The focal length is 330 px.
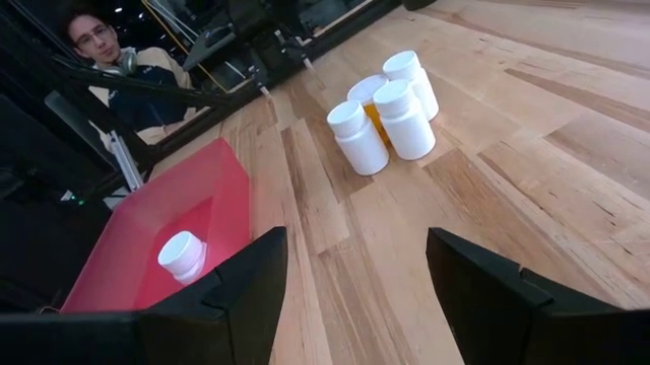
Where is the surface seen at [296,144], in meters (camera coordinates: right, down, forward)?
(-0.051, -0.056, 0.475)

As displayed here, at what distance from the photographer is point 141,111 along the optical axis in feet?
2.395

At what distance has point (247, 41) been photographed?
63.4 centimetres

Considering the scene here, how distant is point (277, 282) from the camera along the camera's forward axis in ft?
0.300

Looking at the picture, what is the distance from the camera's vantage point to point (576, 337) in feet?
0.161

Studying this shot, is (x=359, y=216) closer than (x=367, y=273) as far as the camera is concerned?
No

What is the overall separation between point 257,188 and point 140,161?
0.432 meters

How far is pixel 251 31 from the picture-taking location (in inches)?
24.45

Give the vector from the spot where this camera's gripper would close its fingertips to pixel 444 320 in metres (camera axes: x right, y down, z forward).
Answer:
(0.061, 0.068, 0.098)

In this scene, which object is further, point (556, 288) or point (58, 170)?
point (58, 170)

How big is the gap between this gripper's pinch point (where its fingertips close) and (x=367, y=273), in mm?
161

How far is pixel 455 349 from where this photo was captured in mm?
193

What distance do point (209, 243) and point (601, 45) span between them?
403 mm

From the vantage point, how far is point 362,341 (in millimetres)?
224

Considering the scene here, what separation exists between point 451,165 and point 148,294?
0.373 meters

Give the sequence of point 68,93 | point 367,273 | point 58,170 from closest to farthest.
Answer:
point 367,273 → point 68,93 → point 58,170

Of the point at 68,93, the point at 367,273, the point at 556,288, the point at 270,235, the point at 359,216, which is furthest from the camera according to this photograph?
the point at 68,93

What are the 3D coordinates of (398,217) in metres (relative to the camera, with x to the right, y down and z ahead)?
(0.058, 0.029, 0.285)

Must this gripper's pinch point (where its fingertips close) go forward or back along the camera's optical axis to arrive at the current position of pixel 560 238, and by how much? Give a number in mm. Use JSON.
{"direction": "forward", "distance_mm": 97}

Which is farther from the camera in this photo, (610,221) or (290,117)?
(290,117)

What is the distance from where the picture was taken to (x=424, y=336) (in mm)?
207

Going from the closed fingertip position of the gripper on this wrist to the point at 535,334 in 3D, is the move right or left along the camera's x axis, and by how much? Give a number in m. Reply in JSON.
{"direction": "right", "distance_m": 0.025}

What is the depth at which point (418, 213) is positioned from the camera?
27.7 centimetres

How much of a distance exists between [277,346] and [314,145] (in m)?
0.262

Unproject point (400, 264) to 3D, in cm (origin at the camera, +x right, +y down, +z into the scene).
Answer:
(5.3, 6.2, 25.2)

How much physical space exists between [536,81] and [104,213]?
0.907 m

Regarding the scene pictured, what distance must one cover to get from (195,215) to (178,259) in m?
0.198
